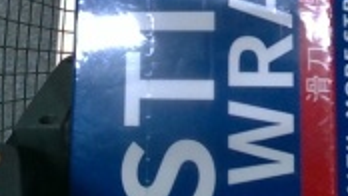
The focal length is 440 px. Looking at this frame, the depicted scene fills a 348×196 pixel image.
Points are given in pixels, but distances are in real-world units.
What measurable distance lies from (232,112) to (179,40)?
0.039ft

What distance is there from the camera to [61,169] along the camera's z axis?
0.069 m

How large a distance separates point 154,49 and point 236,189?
21 millimetres

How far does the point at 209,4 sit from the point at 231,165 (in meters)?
0.021

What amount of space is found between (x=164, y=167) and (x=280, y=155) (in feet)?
0.050

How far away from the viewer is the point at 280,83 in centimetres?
5.8

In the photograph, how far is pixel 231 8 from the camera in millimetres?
57

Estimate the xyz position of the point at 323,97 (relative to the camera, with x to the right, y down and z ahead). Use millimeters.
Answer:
(20, 0, 58)

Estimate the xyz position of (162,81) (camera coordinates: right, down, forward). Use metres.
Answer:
(-0.001, -0.002, 0.058)

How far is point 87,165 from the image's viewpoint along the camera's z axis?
0.059m

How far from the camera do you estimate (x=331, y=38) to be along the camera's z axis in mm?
57

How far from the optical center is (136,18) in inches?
2.28

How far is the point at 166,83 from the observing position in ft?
0.191

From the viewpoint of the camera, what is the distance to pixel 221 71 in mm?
58

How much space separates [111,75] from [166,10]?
11 millimetres

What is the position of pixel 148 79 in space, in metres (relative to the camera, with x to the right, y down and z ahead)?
(-0.003, -0.003, 0.058)

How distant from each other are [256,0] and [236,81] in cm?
1.1

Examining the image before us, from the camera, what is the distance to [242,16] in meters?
0.057
